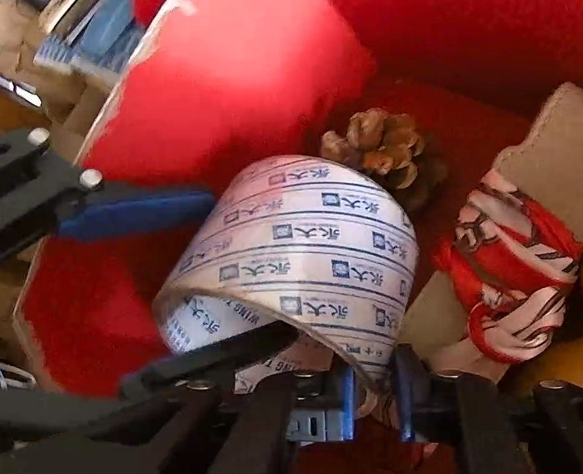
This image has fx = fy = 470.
Input: Which one is closer to the lens, the spot at (436, 118) or the spot at (242, 250), in this image?
Output: The spot at (242, 250).
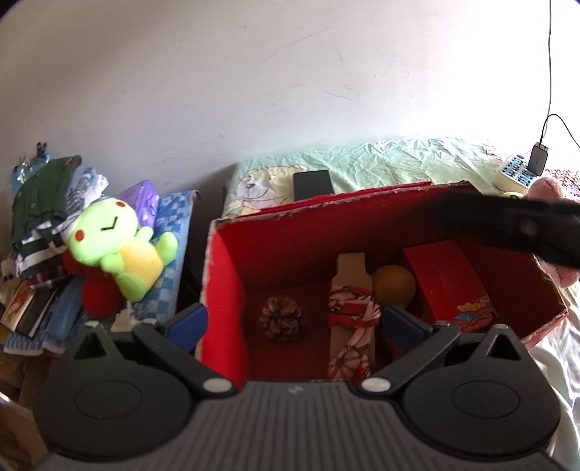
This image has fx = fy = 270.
Input: Which one is closer to the lens, the spot at (307, 337) or the spot at (344, 104), in this image?
Output: The spot at (307, 337).
